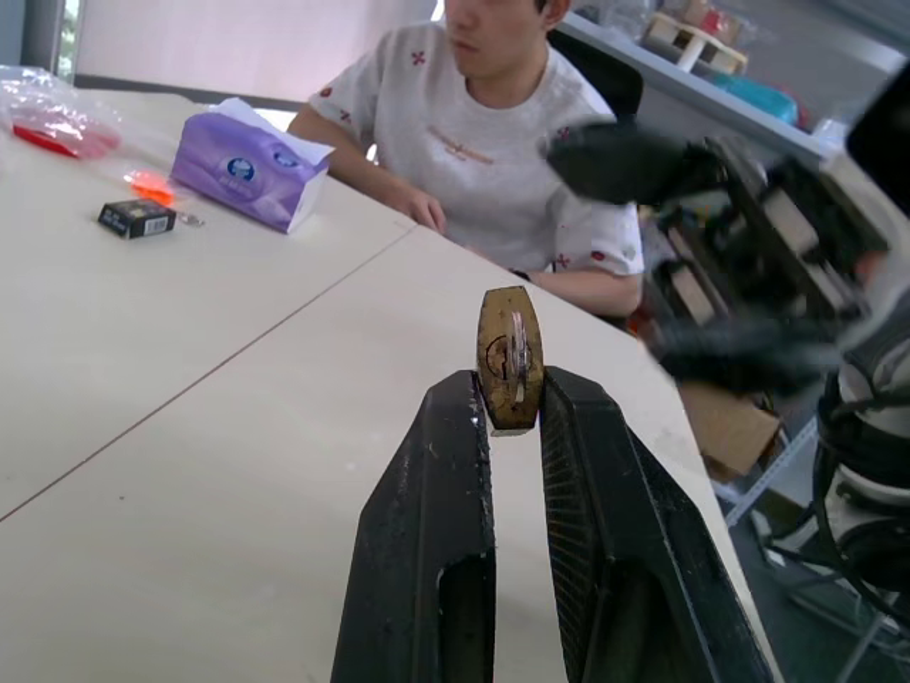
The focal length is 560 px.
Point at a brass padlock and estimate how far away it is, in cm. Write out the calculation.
Location: (506, 357)
Edges: (478, 362), (542, 358)
Span in the image = √((542 − 478)² + (362 − 358)²) = 64 px
Actual span ≈ 1.1 cm
Distance = focal length × actual span / span in the image = 560 × 1.1 / 64 = 9.6 cm
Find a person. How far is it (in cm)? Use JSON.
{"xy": [477, 115], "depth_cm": 90.2}
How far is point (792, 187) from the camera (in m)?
0.169
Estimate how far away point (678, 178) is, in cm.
17.5
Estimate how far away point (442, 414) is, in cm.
8.0
